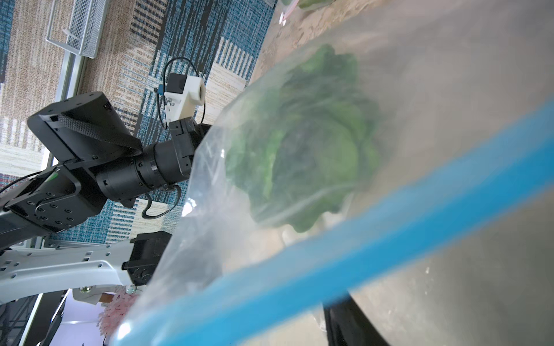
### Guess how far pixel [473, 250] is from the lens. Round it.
Depth: 10 centimetres.

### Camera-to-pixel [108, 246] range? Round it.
Close to 37 centimetres.

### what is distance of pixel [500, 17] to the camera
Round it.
Approximately 11 centimetres.

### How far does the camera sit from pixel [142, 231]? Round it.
Roughly 68 centimetres from the viewpoint.

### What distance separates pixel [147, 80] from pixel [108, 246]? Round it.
approx 41 centimetres

